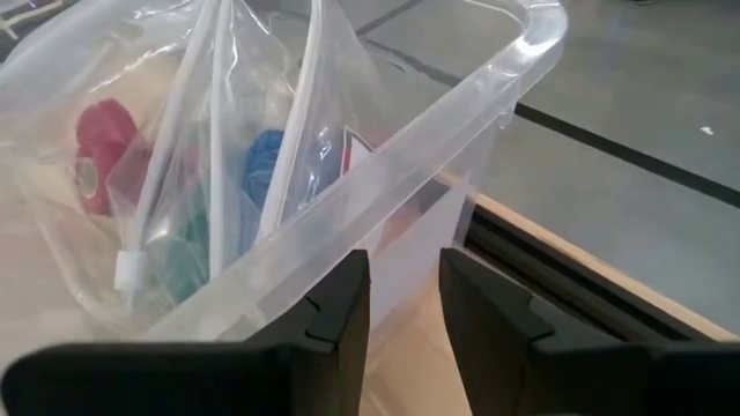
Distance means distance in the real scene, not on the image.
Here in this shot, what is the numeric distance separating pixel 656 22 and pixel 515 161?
4.002ft

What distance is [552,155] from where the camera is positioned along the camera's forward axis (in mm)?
1344

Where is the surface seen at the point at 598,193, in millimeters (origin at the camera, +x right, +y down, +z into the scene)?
(751, -42, 1223)

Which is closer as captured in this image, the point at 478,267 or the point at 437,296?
the point at 478,267

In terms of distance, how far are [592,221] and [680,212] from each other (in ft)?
0.894

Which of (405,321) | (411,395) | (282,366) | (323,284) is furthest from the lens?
(405,321)

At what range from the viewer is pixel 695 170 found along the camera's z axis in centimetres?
123.7

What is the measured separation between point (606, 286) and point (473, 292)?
0.169 meters

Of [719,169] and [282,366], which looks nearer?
[282,366]

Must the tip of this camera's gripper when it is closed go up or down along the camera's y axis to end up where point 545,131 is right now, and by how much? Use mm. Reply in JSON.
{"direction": "up", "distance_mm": 306}

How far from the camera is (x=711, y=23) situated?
1735mm

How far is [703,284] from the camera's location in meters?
1.013

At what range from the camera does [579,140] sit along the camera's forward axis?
1376mm

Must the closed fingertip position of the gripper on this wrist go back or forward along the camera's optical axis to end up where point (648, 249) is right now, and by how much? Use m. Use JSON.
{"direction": "forward", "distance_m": 0.981}

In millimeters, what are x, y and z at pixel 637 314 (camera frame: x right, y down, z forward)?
(142, 58, 197)

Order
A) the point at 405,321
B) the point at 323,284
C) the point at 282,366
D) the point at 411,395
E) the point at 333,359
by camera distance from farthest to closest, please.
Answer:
the point at 405,321 > the point at 411,395 > the point at 323,284 > the point at 333,359 > the point at 282,366

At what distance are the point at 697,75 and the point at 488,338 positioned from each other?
202.8 cm

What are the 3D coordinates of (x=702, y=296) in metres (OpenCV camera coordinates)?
(0.891, 0.241, 0.995)

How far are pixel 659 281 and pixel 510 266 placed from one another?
1090 millimetres

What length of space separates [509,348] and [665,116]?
1.760m

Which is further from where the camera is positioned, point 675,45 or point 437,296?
point 675,45

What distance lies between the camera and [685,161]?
126.4cm

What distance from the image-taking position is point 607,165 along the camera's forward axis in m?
1.288

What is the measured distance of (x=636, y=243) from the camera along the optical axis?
3.629 feet

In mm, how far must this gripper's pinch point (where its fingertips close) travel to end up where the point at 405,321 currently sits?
120

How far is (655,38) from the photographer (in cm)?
171.4

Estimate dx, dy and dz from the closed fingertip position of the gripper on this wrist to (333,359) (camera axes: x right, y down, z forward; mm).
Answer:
(-16, 4, -55)
